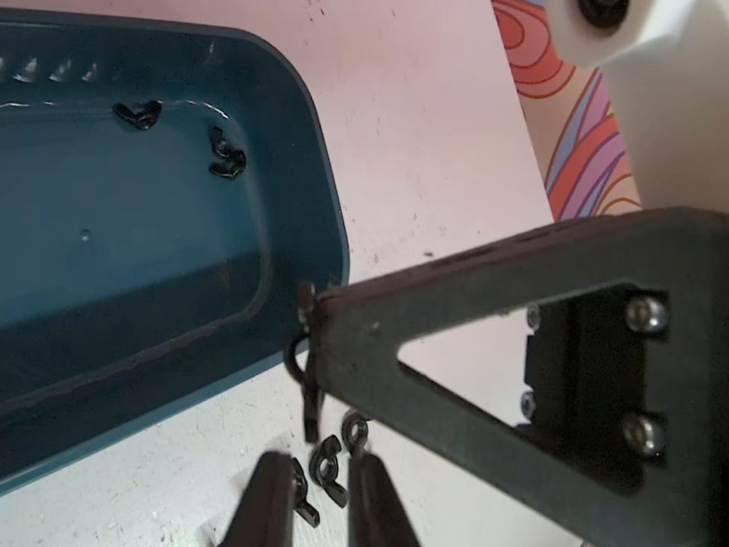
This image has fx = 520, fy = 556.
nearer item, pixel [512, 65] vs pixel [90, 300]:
Pixel [90, 300].
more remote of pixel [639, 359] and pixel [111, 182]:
Pixel [111, 182].
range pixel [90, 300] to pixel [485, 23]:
0.52 m.
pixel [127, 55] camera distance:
0.23 m.
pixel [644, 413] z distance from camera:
0.11 m.
